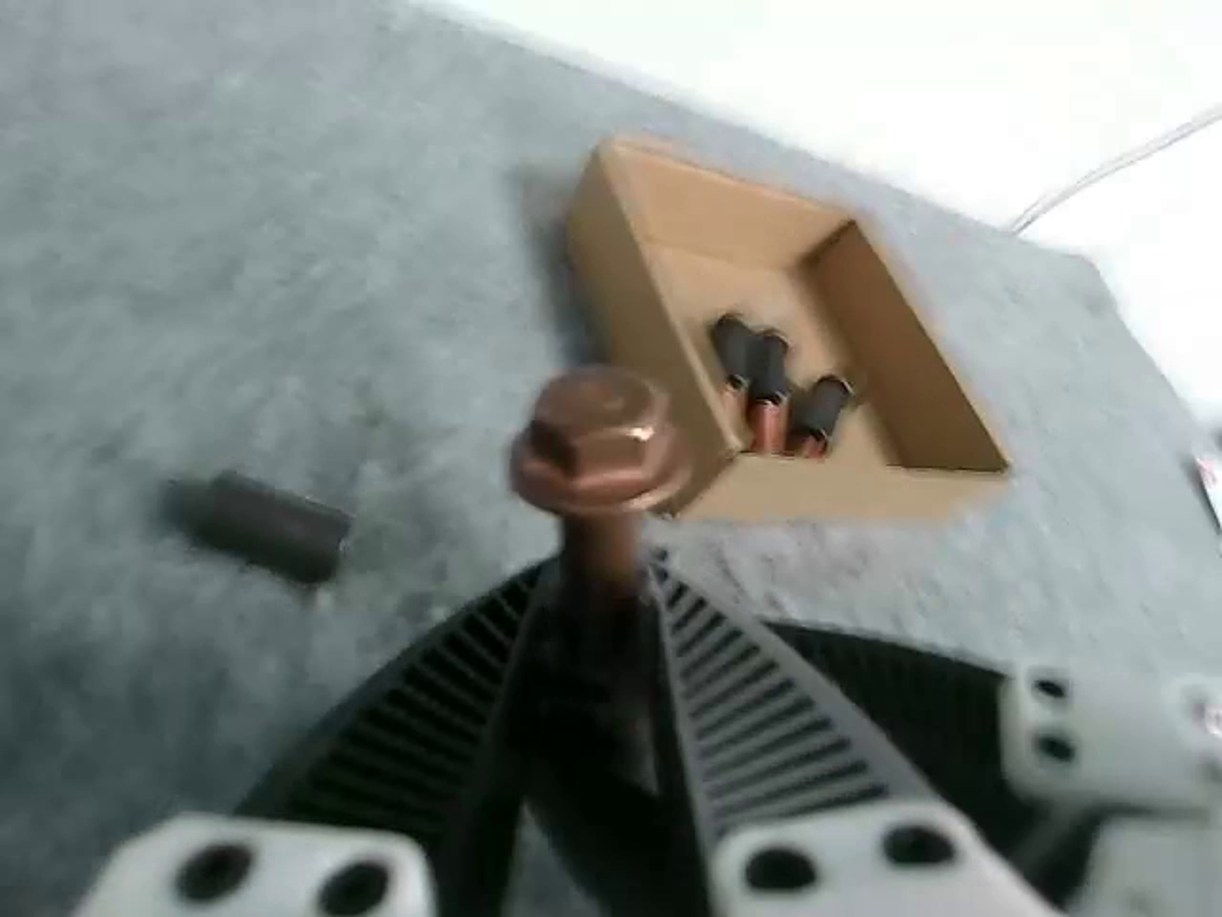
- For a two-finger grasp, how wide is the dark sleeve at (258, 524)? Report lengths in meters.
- around 0.018m
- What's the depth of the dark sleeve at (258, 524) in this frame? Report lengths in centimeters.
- around 20.5cm
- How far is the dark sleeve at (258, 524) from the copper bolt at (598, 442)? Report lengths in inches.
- around 5.2in
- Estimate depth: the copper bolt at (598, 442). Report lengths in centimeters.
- around 10.3cm
